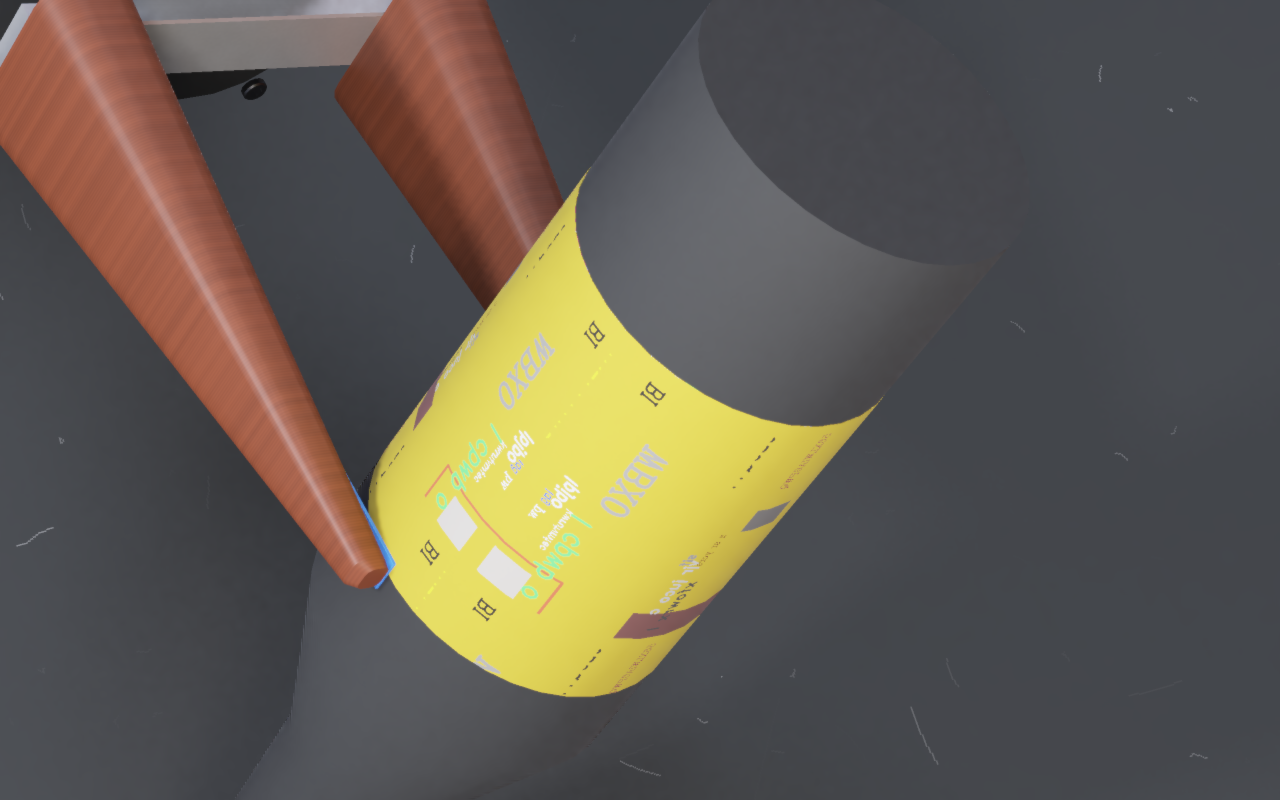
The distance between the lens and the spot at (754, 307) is 61.1 centimetres.
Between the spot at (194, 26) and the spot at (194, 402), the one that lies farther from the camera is the spot at (194, 402).
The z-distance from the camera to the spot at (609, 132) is 88.2 centimetres.
